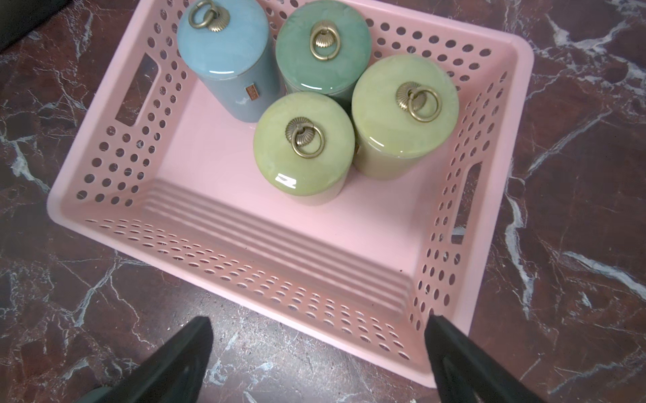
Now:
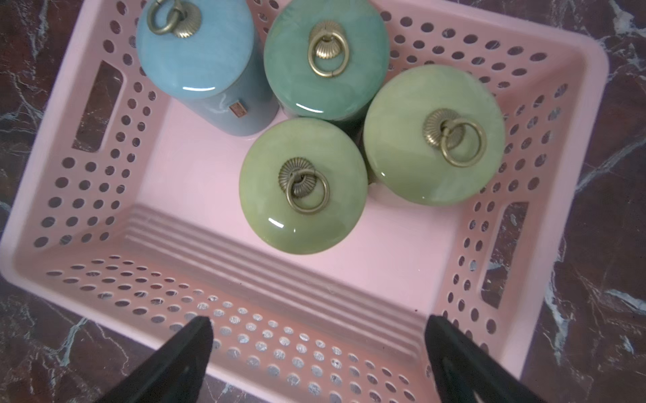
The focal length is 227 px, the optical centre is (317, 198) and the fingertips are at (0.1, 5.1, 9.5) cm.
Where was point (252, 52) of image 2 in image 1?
[265, 49]
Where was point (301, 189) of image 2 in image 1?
[302, 139]
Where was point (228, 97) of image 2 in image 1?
[244, 82]
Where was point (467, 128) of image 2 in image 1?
[428, 94]
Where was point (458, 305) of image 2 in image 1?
[434, 256]
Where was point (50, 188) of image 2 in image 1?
[95, 149]
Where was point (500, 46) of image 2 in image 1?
[456, 44]
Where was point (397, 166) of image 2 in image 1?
[377, 124]
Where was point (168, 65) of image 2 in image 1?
[201, 52]
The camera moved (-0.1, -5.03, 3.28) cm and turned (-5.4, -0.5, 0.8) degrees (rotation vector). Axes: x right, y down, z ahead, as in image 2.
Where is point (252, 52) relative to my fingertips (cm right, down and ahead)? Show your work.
In image 1: (265, 49)
Lens distortion: small, but non-square pixels can throw off triangulation
Estimated depth: about 15.1 cm
Right of the camera: about -4.3 cm
Down from the camera: about -9.1 cm
From the fingertips = (right, down, depth) - fingertips = (-4.3, -9.1, 15.1) - (0.1, 5.1, 9.5) = (-4.4, -14.2, 5.6) cm
If I closed now, would that point be between the fingertips? no
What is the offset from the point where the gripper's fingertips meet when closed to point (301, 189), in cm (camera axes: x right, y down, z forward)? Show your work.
In image 1: (302, 139)
Lens distortion: small
Corrected for the turn = (302, 139) rotated by (5.4, 0.5, -0.8) degrees = (303, 116)
Shift in y = 116 - 189 = -73 px
Pixels from centre = 116 - 198 = -82 px
Depth = (focal length * move down - pixels from centre * move ahead) / shift = (227 * (-5.03) - (-82) * 3.28) / (-73) = (-1141.81 - (-268.96)) / (-73) = -872.85 / (-73) = 12.0 cm
Right of the camera = (x - centre x) * depth / focal length = (301 - 317) * 12.0 / 227 = -0.8 cm
Down from the camera = (y - centre y) * depth / focal length = (189 - 198) * 12.0 / 227 = -0.5 cm
From the fingertips = (right, down, depth) - fingertips = (-0.8, -0.5, 12.0) - (0.1, 5.1, 9.5) = (-0.9, -5.6, 2.5) cm
If I closed now, would that point be between the fingertips? no
